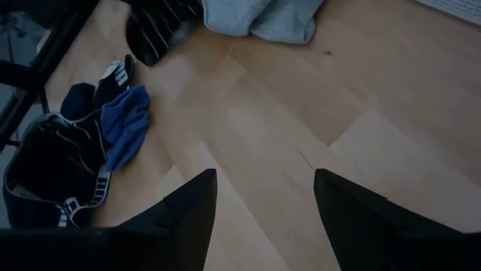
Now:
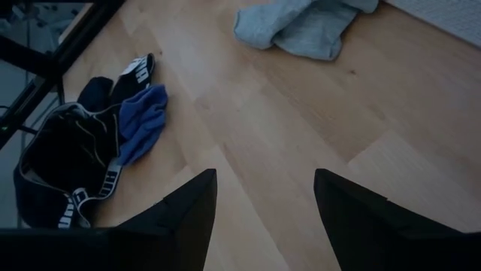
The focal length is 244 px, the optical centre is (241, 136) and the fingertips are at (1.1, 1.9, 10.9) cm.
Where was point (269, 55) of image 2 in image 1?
[245, 45]
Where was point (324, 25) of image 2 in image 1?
[295, 8]
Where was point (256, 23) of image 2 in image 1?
[229, 13]
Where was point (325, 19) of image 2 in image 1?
[296, 1]
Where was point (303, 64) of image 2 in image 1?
[279, 50]
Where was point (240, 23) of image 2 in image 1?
[213, 14]
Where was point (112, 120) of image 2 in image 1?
[94, 127]
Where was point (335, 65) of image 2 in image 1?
[310, 47]
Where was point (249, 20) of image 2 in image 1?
[221, 10]
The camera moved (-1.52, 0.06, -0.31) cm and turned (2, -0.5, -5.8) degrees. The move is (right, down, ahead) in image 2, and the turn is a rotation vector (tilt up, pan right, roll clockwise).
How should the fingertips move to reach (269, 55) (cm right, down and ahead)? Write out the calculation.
In image 1: (245, 45)
Lens distortion: small
Without the rotation = (245, 45) rotated by (-2, 0.5, 5.8) degrees = (256, 56)
Parallax in x = 256 - 269 = -13 px
Pixels from centre = 256 - 241 = 15 px
Depth = (focal length * move right - pixels from centre * move ahead) / parallax = (244 * (-1.52) - 15 * (-0.31)) / (-13) = (-370.88 - (-4.65)) / (-13) = -366.23 / (-13) = 28.2 cm
Right of the camera = (x - centre x) * depth / focal length = (269 - 241) * 28.2 / 244 = 3.2 cm
Down from the camera = (y - centre y) * depth / focal length = (55 - 136) * 28.2 / 244 = -9.4 cm
From the fingertips = (right, down, depth) - fingertips = (3.2, -9.4, 28.2) - (1.1, 1.9, 10.9) = (2.1, -11.3, 17.3) cm
Would closing now pinch that exact spot? no
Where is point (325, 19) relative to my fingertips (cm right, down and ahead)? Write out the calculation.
In image 1: (296, 1)
Lens distortion: small
Without the rotation = (296, 1) rotated by (-2, 0.5, 5.8) degrees = (310, 18)
Parallax in x = 310 - 325 = -15 px
Pixels from centre = 310 - 241 = 69 px
Depth = (focal length * move right - pixels from centre * move ahead) / parallax = (244 * (-1.52) - 69 * (-0.31)) / (-15) = (-370.88 - (-21.39)) / (-15) = -349.49 / (-15) = 23.3 cm
Right of the camera = (x - centre x) * depth / focal length = (325 - 241) * 23.3 / 244 = 8.0 cm
Down from the camera = (y - centre y) * depth / focal length = (19 - 136) * 23.3 / 244 = -11.2 cm
From the fingertips = (right, down, depth) - fingertips = (8.0, -11.2, 23.3) - (1.1, 1.9, 10.9) = (6.9, -13.1, 12.4) cm
Would closing now pinch that exact spot? no
